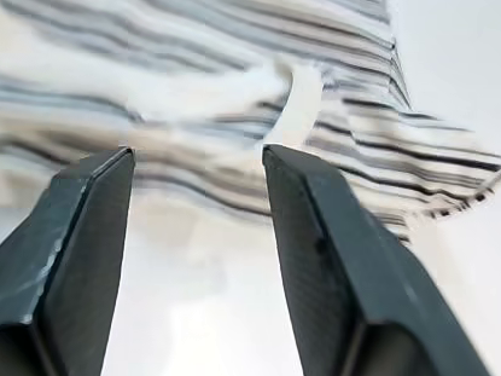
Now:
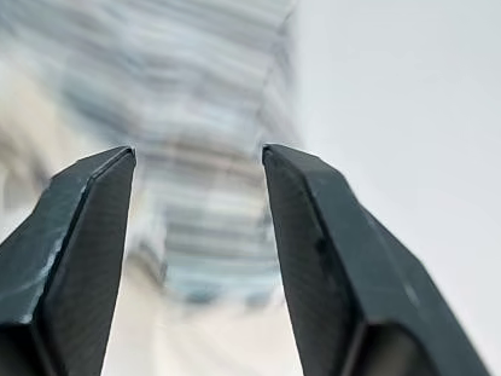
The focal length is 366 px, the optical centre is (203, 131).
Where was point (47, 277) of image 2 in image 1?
on the gripper
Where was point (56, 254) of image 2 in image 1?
on the gripper
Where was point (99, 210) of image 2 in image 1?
on the gripper
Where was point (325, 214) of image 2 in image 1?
on the gripper
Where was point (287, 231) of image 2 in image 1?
on the gripper
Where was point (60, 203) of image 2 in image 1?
on the gripper
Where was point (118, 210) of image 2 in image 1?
on the gripper
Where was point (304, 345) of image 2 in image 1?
on the gripper
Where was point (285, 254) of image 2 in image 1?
on the gripper
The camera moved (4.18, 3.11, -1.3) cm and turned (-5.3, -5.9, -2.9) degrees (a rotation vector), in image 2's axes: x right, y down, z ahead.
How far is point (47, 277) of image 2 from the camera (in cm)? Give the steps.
In image 1: it moves with the camera, so can't triangulate
Depth ~ 5.7 cm
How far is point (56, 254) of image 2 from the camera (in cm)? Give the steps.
In image 1: it moves with the camera, so can't triangulate
Depth ~ 6.0 cm
